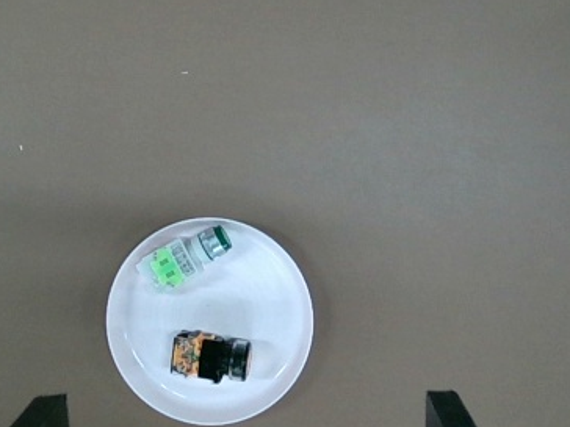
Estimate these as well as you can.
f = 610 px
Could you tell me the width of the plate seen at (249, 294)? 18.4 centimeters.
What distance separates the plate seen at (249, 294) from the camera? 55.1 centimeters.
